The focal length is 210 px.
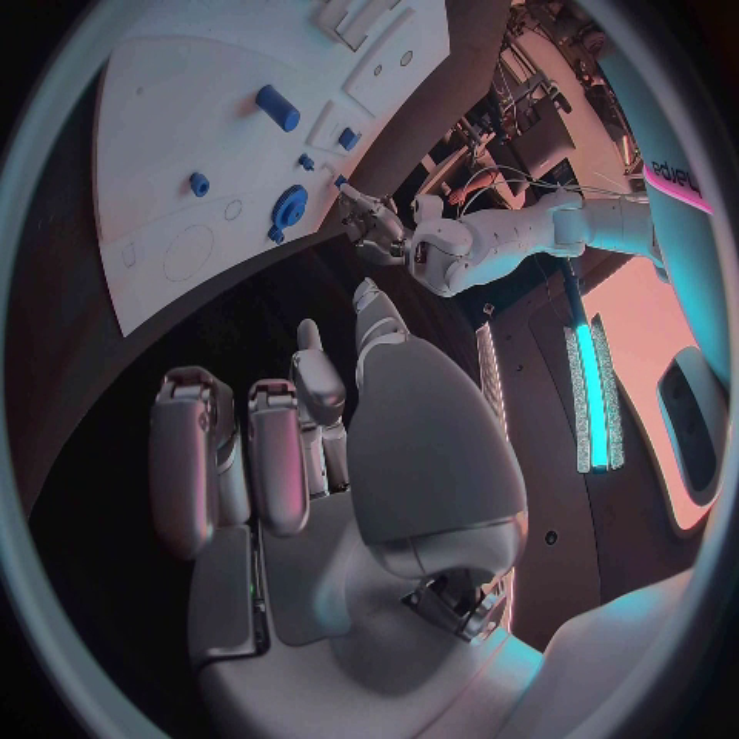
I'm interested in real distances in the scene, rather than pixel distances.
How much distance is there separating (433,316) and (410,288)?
31.8 centimetres

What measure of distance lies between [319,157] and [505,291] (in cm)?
294.0

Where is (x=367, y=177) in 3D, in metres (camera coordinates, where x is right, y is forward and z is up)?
(0.007, 0.398, 0.350)

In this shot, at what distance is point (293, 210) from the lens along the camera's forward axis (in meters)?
0.251

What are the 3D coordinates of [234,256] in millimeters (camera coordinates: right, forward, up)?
(-179, 238, 125)

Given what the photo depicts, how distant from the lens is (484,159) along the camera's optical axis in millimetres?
1065

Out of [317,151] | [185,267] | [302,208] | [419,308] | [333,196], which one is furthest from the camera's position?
[419,308]

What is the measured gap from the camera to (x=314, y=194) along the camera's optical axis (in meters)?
0.295

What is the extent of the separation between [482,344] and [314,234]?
253.0cm

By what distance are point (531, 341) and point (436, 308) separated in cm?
106.6

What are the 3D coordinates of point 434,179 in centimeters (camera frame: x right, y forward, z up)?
(53.2, 126.1, 114.3)

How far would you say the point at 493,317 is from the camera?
2474 millimetres

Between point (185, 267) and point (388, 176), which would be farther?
point (388, 176)

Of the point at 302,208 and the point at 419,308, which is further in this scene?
the point at 419,308

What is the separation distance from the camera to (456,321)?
2177 mm

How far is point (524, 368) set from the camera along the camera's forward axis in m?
1.609

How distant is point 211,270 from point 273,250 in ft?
0.470

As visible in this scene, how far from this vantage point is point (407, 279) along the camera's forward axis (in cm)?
161.9

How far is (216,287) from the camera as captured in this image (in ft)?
0.842

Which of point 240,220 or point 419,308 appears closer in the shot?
point 240,220

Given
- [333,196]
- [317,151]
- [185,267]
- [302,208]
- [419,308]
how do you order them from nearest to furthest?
[185,267]
[317,151]
[302,208]
[333,196]
[419,308]

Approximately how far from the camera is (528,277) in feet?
7.107

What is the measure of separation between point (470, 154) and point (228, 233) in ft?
5.667
